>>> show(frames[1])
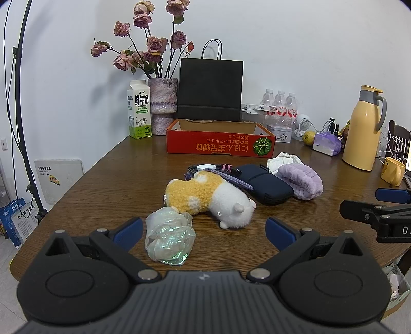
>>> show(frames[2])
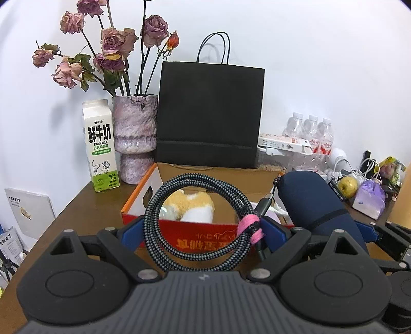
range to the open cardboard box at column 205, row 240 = 28 cm
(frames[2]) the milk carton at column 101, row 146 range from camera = 42 cm
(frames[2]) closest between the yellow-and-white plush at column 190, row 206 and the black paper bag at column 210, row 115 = the yellow-and-white plush
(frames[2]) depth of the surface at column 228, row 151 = 48 cm
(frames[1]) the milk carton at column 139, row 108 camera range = 68 cm
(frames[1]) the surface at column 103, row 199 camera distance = 32 cm
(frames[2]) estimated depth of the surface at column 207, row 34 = 46 cm
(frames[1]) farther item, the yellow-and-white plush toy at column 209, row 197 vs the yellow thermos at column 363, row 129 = the yellow thermos
